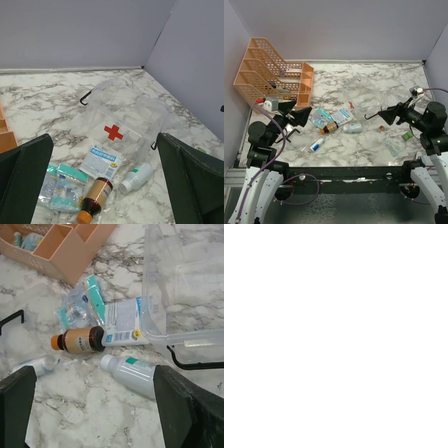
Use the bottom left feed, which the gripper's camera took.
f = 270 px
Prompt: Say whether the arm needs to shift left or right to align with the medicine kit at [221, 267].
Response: right

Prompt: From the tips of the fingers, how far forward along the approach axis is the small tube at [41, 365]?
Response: 19.3 cm

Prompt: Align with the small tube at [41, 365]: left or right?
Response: left

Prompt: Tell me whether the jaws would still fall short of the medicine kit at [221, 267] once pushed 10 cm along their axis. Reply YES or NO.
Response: YES

